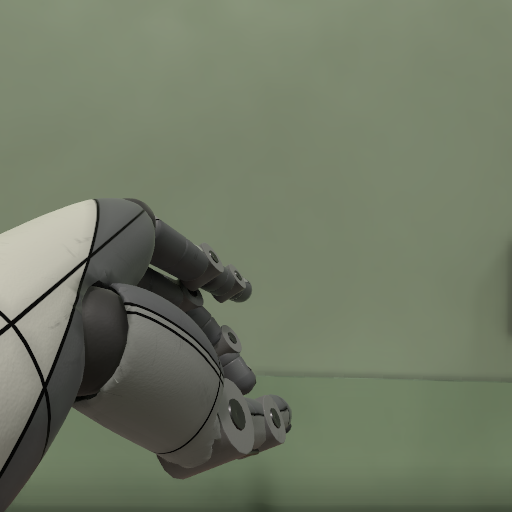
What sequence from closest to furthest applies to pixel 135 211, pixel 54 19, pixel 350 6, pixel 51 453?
pixel 135 211 < pixel 51 453 < pixel 54 19 < pixel 350 6

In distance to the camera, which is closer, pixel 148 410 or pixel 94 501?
pixel 148 410

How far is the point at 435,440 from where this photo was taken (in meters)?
0.312

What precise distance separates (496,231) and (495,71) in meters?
0.141

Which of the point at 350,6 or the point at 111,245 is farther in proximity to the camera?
the point at 350,6

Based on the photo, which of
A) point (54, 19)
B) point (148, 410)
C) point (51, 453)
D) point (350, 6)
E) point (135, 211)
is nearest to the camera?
point (148, 410)

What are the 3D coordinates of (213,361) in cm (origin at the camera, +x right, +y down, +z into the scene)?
(-1.1, 2.7, 10.1)

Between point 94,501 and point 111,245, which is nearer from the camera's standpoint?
point 111,245

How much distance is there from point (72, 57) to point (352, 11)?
0.235 meters

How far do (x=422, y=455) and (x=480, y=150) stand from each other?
0.850ft

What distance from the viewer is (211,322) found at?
0.185 meters

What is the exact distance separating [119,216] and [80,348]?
0.159 feet

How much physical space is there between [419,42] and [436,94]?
0.048 meters

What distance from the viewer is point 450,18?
0.337 m

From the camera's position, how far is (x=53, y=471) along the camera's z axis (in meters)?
0.287

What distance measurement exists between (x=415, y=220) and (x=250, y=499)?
25.9 centimetres

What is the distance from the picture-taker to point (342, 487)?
30.4 centimetres

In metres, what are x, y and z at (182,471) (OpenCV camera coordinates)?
(-0.021, 0.061, 0.109)

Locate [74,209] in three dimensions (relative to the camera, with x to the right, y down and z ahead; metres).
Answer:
(-0.049, -0.013, 0.105)

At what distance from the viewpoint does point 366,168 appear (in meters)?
0.323

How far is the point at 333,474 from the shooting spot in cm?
30.4

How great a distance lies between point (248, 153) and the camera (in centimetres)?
31.6

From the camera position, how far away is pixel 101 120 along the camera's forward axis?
1.010 ft
